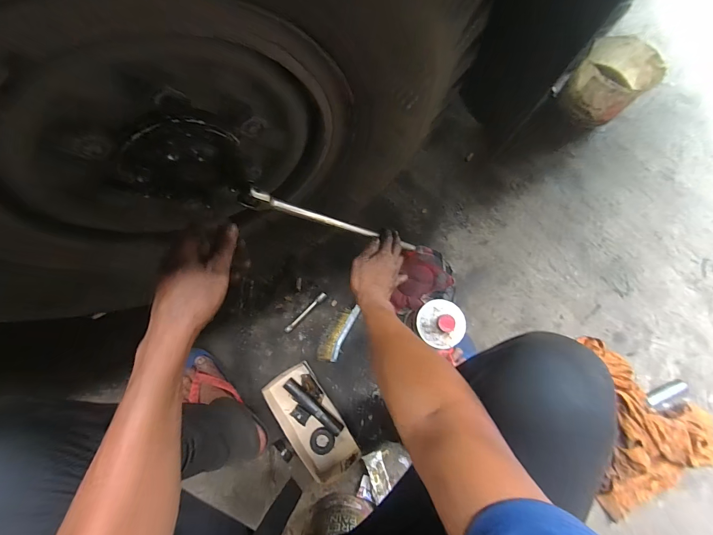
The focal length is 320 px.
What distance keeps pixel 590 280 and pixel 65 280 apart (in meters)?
1.021

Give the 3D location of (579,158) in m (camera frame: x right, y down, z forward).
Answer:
(0.569, -0.277, 0.817)

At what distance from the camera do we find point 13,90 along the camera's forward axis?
0.235 m

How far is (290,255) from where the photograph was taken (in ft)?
2.507

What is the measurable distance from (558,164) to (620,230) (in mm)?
219

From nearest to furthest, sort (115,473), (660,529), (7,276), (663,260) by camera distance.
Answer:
(115,473) < (7,276) < (660,529) < (663,260)

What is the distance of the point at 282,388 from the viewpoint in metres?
0.705

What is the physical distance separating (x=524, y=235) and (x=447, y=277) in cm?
23.3

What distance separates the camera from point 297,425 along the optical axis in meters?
0.695

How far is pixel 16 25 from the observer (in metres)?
0.188

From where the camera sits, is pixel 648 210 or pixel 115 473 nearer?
pixel 115 473

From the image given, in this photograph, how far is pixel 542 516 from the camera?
20.4 centimetres

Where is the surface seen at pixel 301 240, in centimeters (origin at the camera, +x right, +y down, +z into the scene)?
(-13.1, -6.3, 76.2)

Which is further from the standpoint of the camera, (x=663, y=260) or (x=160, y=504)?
(x=663, y=260)

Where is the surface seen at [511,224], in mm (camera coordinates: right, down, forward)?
(387, -108, 804)

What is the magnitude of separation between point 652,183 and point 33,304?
1269 millimetres

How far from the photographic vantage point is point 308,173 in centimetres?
49.7

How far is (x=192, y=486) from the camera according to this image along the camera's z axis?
63.5 centimetres

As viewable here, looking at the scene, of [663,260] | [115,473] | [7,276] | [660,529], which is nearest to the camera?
[115,473]

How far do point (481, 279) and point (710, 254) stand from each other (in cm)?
54.8

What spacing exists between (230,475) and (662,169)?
1.245 m

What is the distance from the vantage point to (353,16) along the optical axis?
0.256 metres
